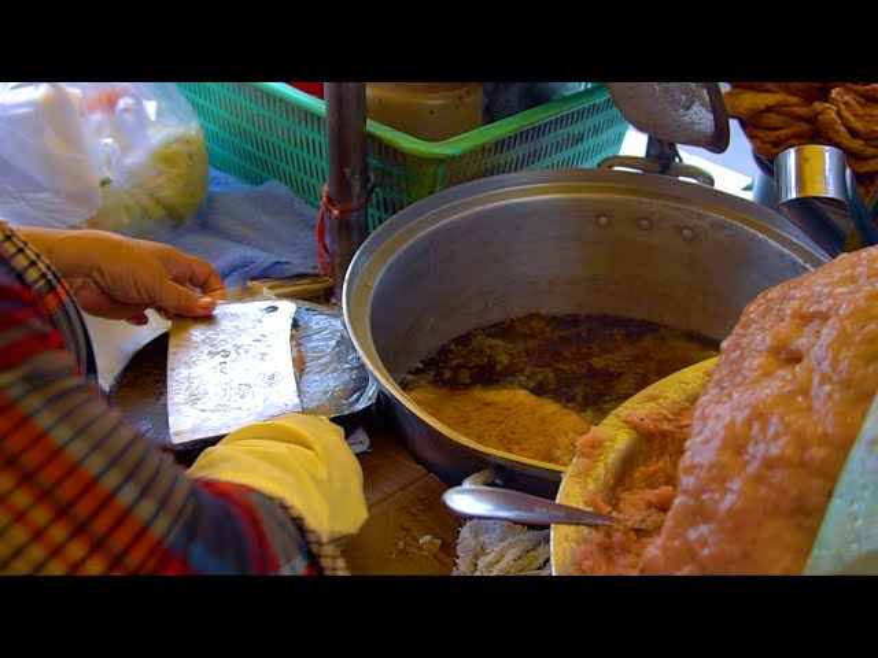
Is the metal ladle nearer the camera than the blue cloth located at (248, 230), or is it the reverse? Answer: metal ladle
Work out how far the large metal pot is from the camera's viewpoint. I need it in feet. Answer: 4.2
